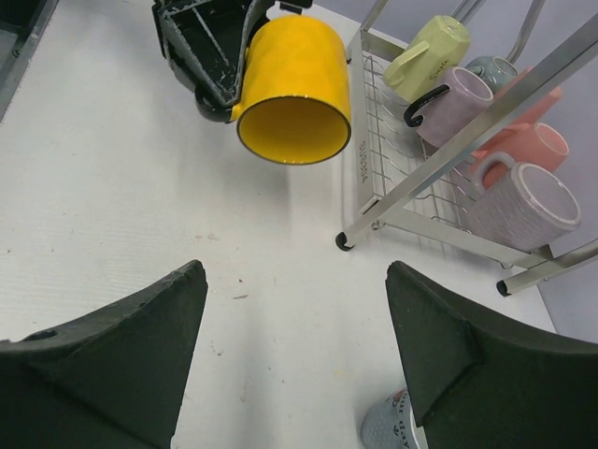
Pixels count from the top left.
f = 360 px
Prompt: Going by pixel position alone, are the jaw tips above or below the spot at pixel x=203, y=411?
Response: Above

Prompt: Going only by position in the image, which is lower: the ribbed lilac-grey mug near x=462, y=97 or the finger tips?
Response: The finger tips

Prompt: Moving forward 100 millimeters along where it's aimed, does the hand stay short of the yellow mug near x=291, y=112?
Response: Yes

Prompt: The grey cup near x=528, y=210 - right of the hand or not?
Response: Yes

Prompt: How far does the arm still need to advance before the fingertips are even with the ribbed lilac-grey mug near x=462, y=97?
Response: 35.7 centimeters

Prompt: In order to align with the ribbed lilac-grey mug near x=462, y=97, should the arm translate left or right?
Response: Right

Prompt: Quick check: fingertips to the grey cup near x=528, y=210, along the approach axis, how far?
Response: 19.3 centimeters

